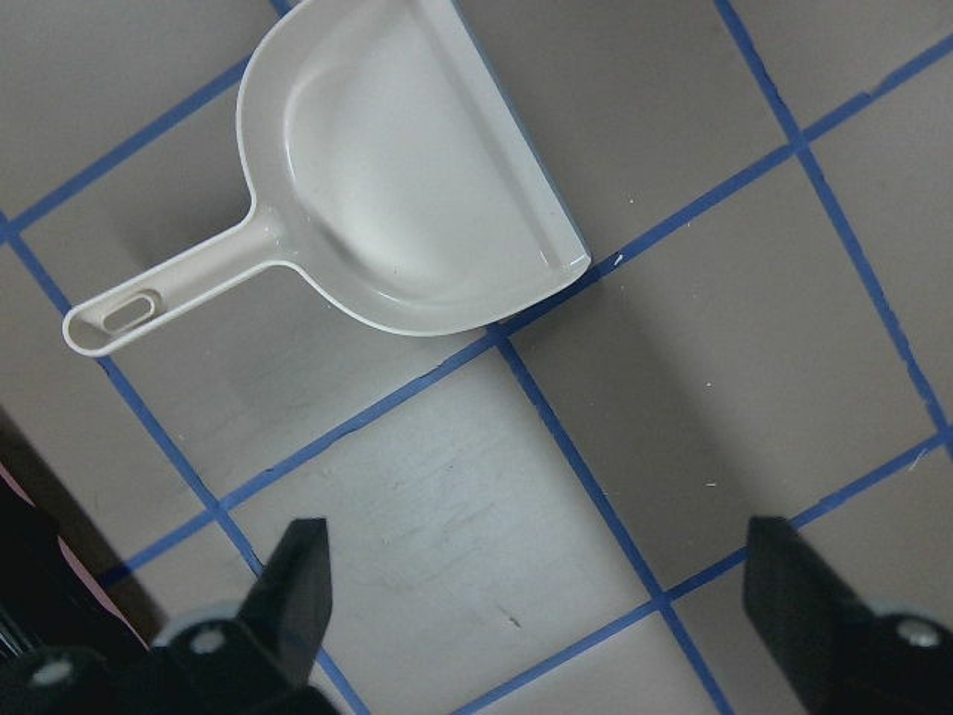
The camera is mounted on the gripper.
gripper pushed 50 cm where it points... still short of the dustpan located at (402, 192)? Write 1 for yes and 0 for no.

0

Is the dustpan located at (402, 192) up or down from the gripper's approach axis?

up

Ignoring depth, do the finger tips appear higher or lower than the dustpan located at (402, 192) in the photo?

lower

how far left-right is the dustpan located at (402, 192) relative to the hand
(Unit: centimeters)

7.6 cm to the left

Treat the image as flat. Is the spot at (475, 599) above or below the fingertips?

below

